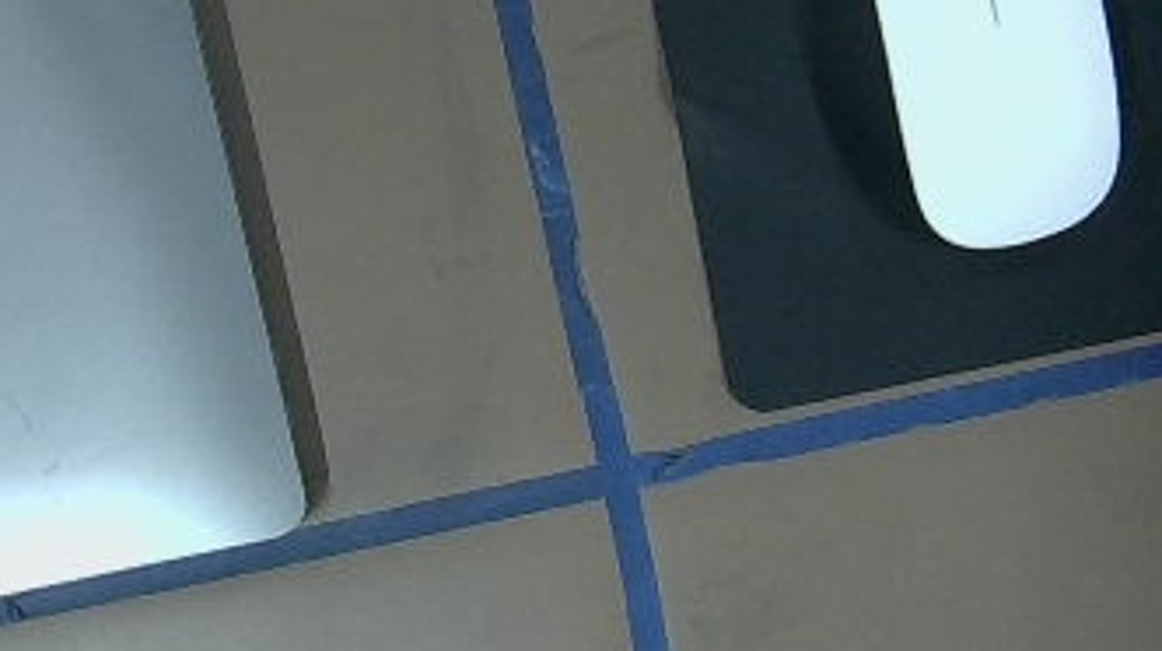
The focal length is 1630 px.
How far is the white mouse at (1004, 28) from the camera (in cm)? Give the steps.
Physical size ≈ 5.7 cm
Edge pixels: (888, 52), (1101, 10)
Apparent size = sqrt((1101 - 888)^2 + (52 - 10)^2) = 217 px
Distance from the camera = focal length * physical size / apparent size = 1630 * 5.7 / 217 = 42.8 cm
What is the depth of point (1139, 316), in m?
0.46
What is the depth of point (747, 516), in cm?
47.0
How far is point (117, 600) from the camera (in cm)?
47.7
